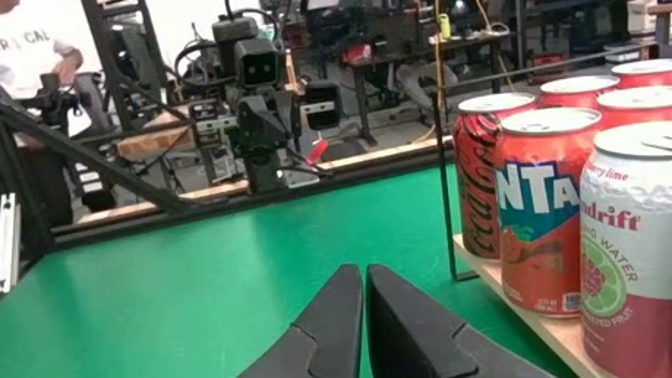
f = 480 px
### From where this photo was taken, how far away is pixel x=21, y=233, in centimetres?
73.7cm

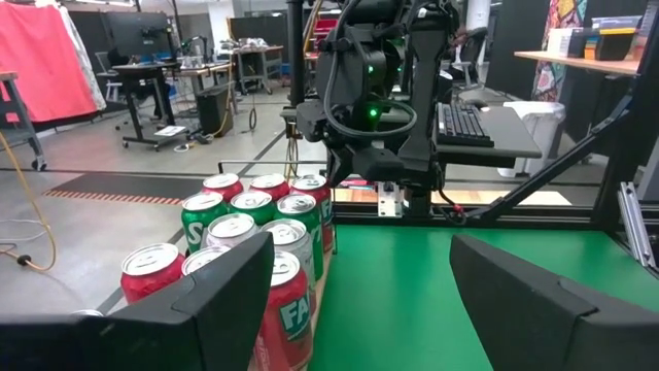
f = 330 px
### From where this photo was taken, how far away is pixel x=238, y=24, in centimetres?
532.9cm

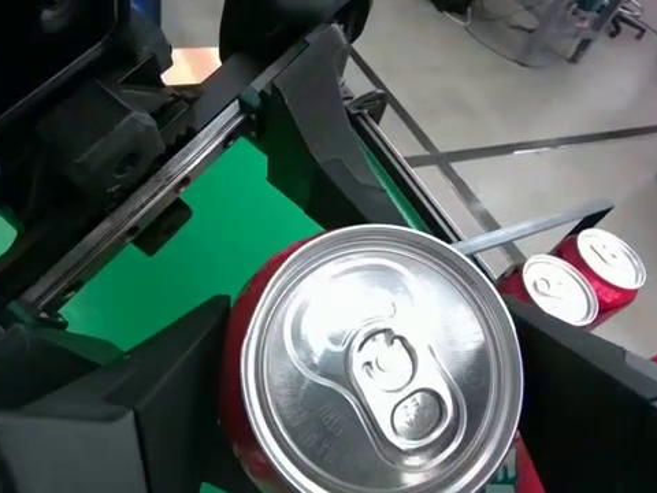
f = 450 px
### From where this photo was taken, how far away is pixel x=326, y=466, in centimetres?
7.4cm

